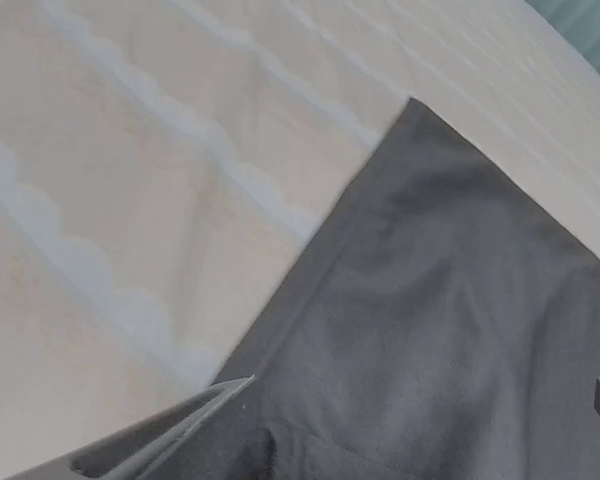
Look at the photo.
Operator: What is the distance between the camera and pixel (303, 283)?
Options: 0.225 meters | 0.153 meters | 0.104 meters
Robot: 0.153 meters
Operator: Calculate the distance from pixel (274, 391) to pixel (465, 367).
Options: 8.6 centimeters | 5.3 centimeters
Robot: 8.6 centimeters
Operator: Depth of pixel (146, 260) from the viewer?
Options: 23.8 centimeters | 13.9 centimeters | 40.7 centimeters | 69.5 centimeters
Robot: 13.9 centimeters
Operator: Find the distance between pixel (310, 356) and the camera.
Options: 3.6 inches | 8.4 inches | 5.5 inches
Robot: 5.5 inches
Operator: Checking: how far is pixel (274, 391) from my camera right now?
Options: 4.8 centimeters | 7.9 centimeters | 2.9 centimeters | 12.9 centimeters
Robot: 12.9 centimeters
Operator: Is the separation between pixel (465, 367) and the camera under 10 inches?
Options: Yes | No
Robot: Yes
